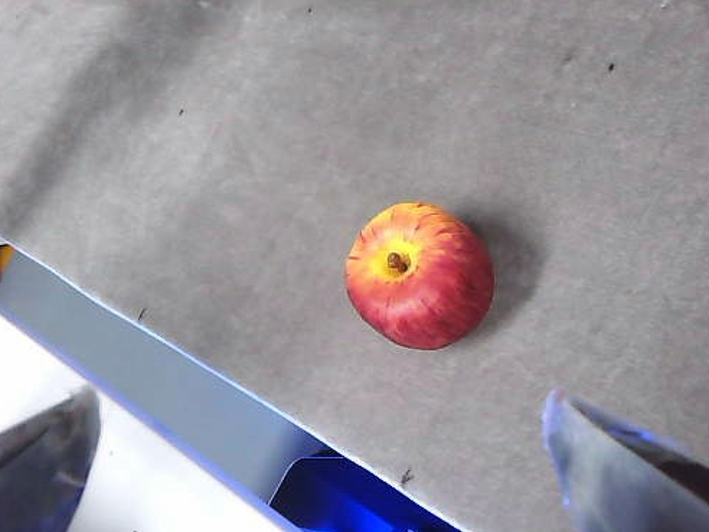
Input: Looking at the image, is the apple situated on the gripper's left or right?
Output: right
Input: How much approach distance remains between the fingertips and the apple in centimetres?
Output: approximately 16.4 centimetres
